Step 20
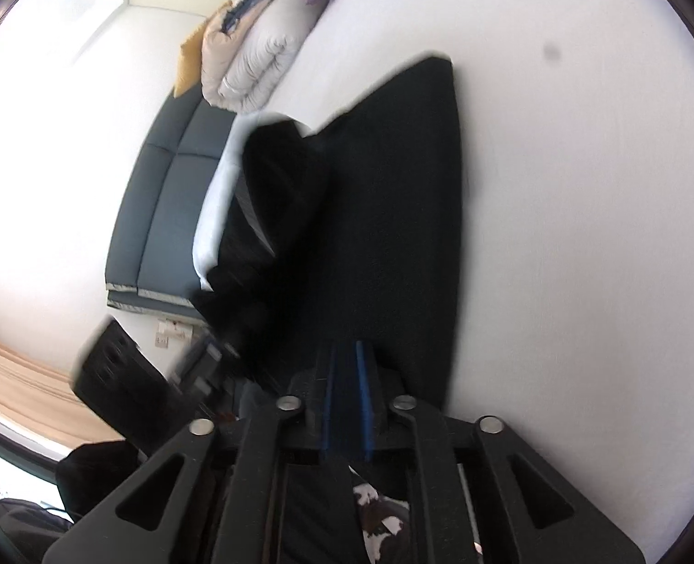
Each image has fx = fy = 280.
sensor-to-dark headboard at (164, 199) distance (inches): 54.8
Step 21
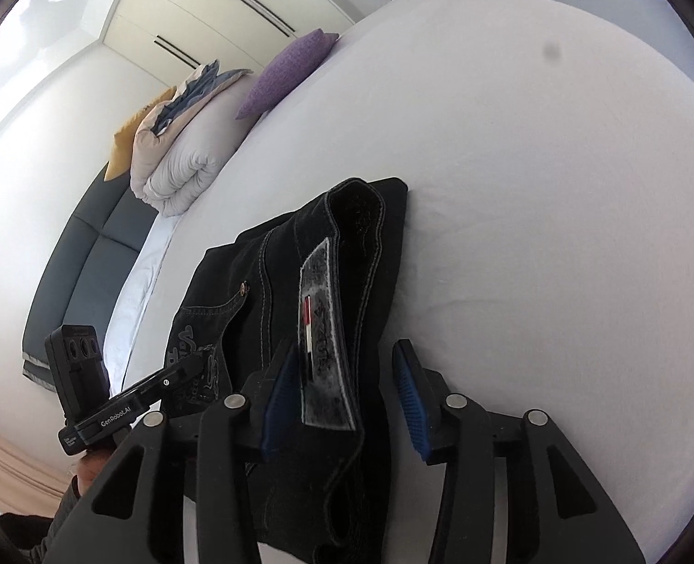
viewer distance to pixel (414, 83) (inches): 9.4
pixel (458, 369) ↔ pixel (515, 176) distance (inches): 4.0
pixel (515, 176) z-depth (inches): 4.9
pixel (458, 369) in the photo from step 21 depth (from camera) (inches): 4.3
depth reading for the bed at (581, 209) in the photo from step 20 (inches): 2.7
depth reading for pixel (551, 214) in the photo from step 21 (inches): 4.1
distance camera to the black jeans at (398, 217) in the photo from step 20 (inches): 5.0
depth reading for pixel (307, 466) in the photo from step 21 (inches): 4.0
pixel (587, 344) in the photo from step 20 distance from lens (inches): 2.5
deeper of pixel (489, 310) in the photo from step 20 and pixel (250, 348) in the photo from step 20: pixel (250, 348) in the photo from step 20
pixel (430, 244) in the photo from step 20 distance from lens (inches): 4.4
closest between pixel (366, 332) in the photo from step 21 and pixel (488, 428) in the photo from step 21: pixel (488, 428) in the photo from step 21
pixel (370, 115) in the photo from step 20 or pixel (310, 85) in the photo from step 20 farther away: pixel (310, 85) in the photo from step 20
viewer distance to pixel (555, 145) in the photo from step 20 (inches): 3.1
